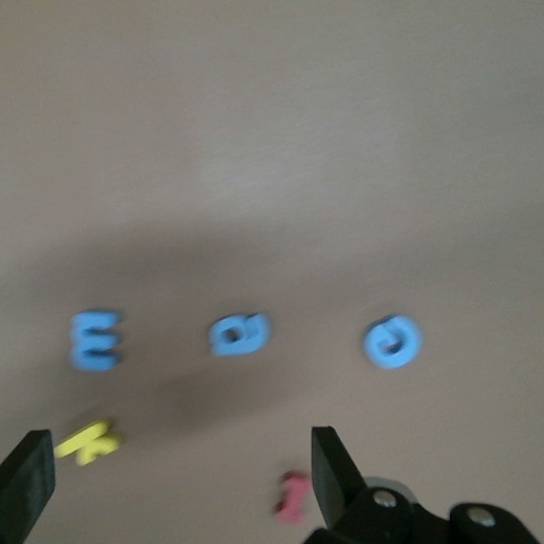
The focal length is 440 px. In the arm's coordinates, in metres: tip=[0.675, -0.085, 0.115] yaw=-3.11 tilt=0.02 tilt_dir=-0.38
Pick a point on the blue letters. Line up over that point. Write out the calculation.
Blue letters: at (238, 336)
Going straight down, the gripper lands at: (197, 346)
Error right in the picture ≈ 0.026 m
Error up in the picture ≈ 0.007 m
Picture right, in the arm's axes = (cos(yaw), sin(yaw)) = (cos(-3.11), sin(-3.11)) = (-1.000, -0.032)
Picture up, in the arm's axes = (-sin(yaw), cos(yaw)) = (0.032, -1.000)
Move = error right · picture right + error up · picture up = 0.026 · (-1.000, -0.032) + 0.007 · (0.032, -1.000) = (-0.026, -0.008) m
Target = tip + move = (0.675, -0.085) + (-0.026, -0.008) = (0.649, -0.093) m
Distance to move = √((-0.026)² + (-0.008)²) = 0.027 m
Lined up before the move (within 0.02 m)? 0.027 ≥ 0.02, so no
